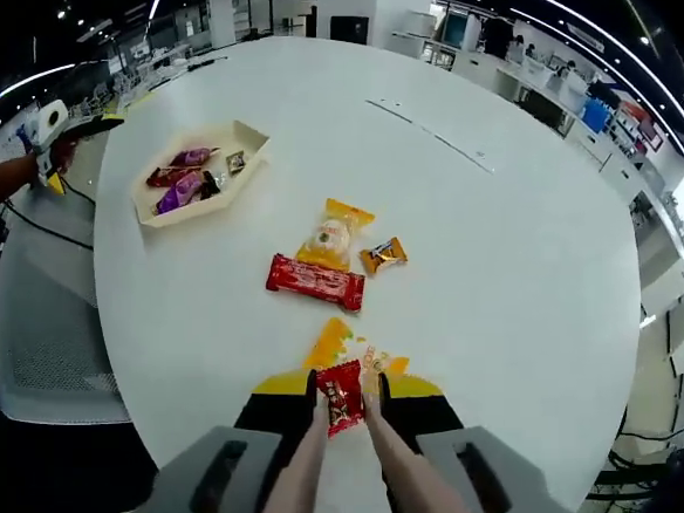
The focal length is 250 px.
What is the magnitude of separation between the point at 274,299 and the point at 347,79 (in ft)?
1.980

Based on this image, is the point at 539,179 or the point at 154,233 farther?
the point at 539,179

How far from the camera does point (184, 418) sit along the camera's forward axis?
0.483 ft

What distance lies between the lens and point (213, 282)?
218 mm

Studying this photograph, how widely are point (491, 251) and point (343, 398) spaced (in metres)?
0.230

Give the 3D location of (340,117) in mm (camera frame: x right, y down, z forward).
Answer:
(-5, -248, 392)

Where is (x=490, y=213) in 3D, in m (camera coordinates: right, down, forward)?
(0.194, -0.058, 0.281)

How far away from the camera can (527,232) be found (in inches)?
10.56

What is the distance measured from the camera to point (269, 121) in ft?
1.263

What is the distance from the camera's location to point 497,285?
0.225 m

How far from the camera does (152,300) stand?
203 mm

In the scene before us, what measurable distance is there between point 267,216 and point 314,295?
0.112 metres

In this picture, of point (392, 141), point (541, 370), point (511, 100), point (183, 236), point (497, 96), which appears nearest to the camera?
point (541, 370)

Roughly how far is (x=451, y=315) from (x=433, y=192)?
0.531ft

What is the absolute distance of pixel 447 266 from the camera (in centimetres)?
23.6

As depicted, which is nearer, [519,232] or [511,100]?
[519,232]

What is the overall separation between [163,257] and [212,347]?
130 mm

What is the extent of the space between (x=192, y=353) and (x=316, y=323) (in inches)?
4.69

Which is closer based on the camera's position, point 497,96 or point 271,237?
point 271,237

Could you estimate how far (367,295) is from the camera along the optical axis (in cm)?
21.7

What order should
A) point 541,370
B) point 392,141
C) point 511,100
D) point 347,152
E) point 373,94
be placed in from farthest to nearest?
1. point 511,100
2. point 373,94
3. point 392,141
4. point 347,152
5. point 541,370

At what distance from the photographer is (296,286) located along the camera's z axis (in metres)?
0.208

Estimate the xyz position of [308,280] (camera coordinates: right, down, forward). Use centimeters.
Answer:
(-2.9, 2.0, 21.0)
